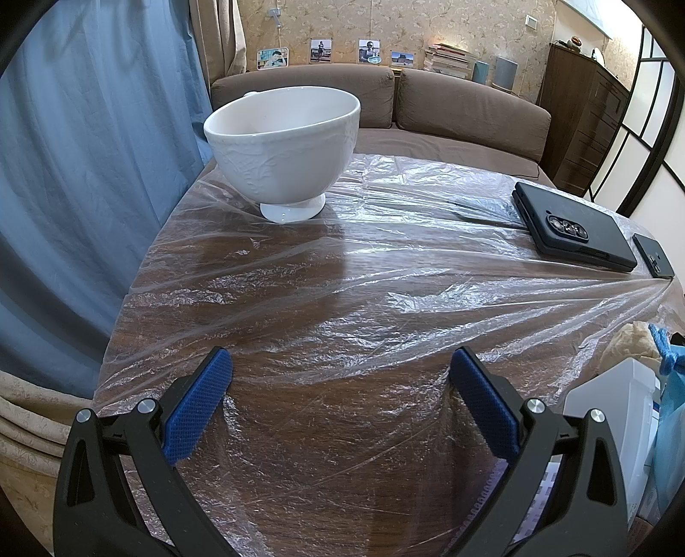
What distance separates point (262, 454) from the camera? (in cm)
12.9 cm
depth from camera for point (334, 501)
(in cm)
11.3 cm
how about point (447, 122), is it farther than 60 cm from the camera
yes
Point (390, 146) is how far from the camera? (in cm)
109.8 cm
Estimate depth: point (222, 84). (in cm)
96.9 cm
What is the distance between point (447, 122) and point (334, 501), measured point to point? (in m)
1.460 m
